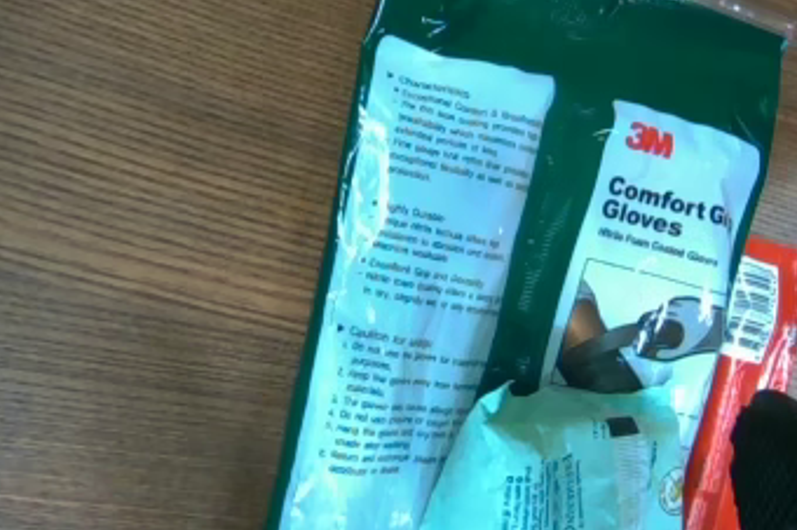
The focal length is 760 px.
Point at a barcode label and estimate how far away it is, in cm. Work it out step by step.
Position in the image: (755, 282)
Endpoints: (742, 360), (763, 263)
Apparent size = √((763 - 742)² + (360 - 263)²) = 99 px
Real size ≈ 3.1 cm
Depth = focal length · real size / apparent size = 760 · 3.1 / 99 = 23.8 cm
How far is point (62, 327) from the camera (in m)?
0.192
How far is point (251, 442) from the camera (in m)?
0.206
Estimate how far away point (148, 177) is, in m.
0.197
